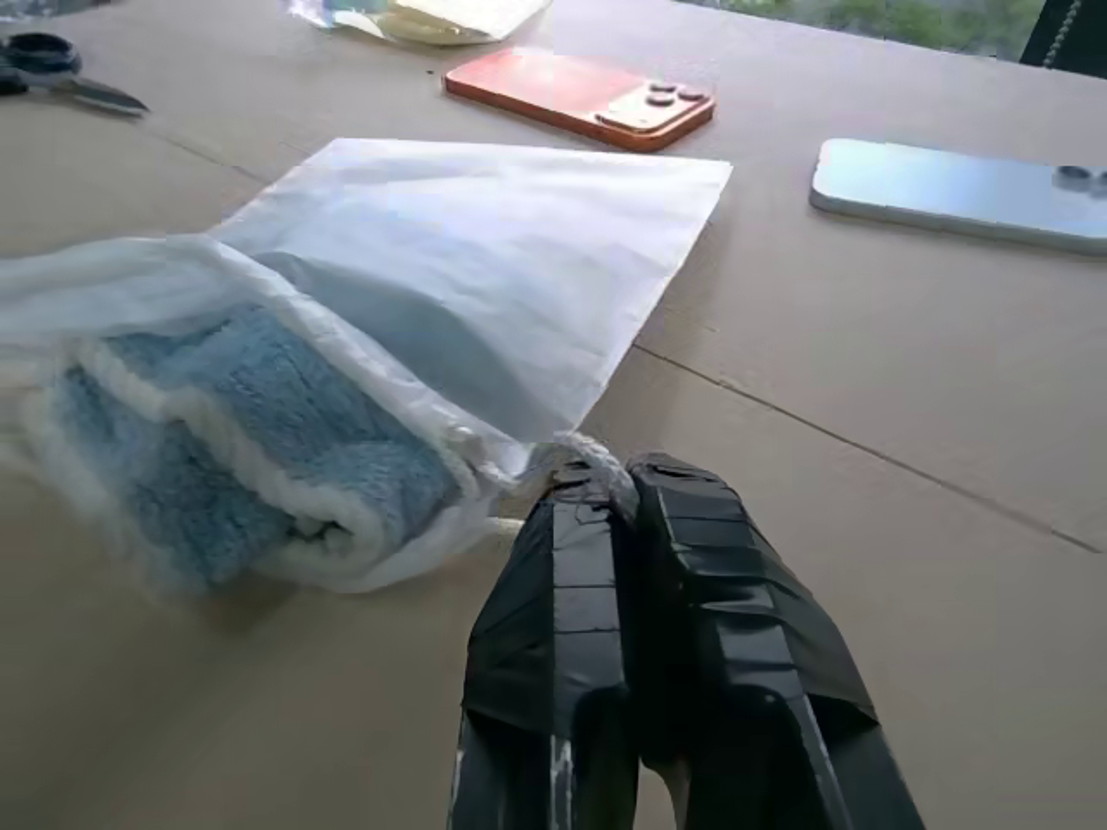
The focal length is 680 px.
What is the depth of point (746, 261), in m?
0.29
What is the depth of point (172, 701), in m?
0.16
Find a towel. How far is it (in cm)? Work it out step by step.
Position in the image: (217, 448)
Edge pixels: (79, 342), (363, 568)
Size in pixels = sqrt((363 - 79)^2 + (568 - 342)^2) = 363 px
Actual size: about 8.9 cm
Depth = focal length * actual size / size in pixels = 680 * 8.9 / 363 = 16.7 cm
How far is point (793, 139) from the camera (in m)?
0.38
